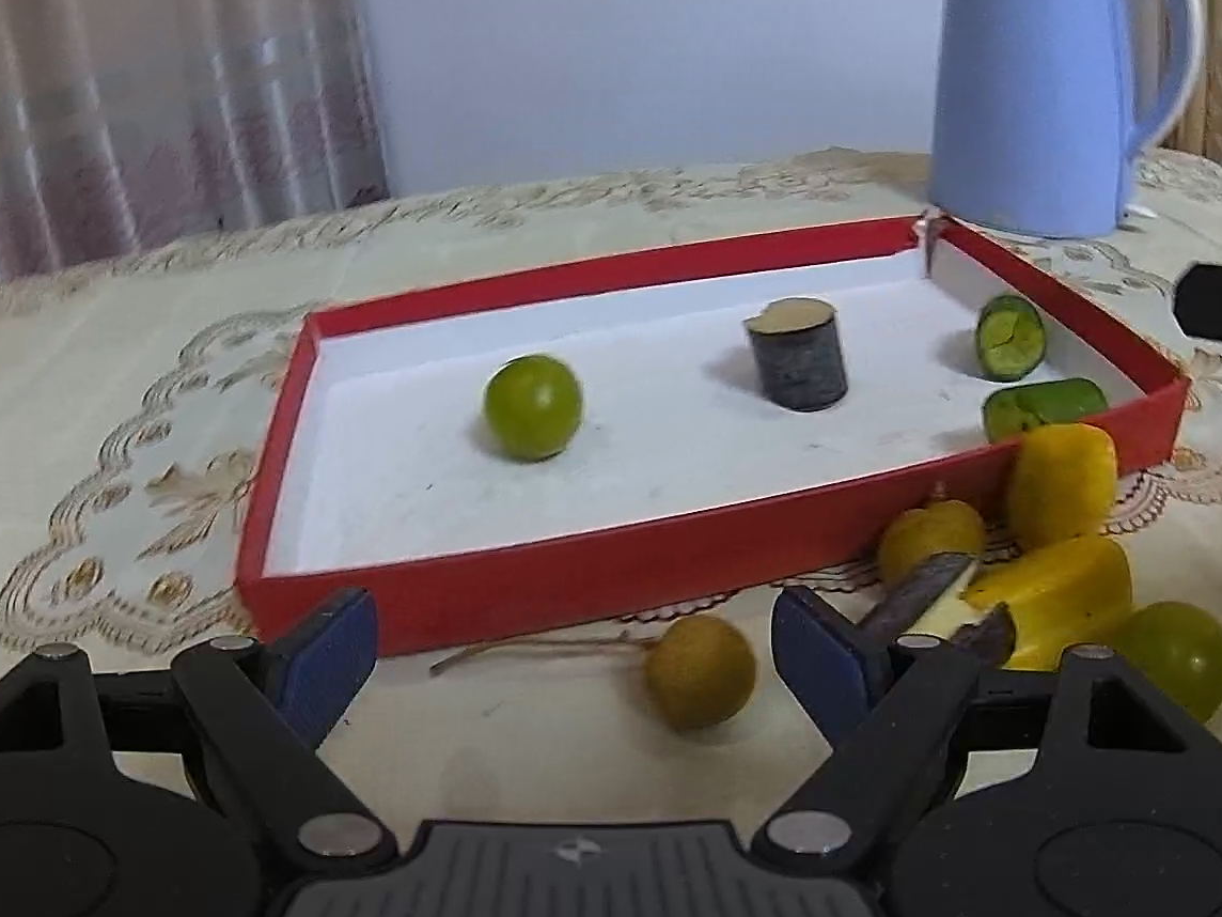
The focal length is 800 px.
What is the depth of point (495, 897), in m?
0.054
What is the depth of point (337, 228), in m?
0.605
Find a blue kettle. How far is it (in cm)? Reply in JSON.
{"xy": [1037, 71], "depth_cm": 42.6}
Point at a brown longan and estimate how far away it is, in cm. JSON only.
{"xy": [700, 671], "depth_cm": 17.3}
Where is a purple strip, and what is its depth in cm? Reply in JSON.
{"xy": [925, 600], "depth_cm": 16.3}
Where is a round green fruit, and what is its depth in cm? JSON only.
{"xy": [532, 407], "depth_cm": 27.1}
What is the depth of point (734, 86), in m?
1.170
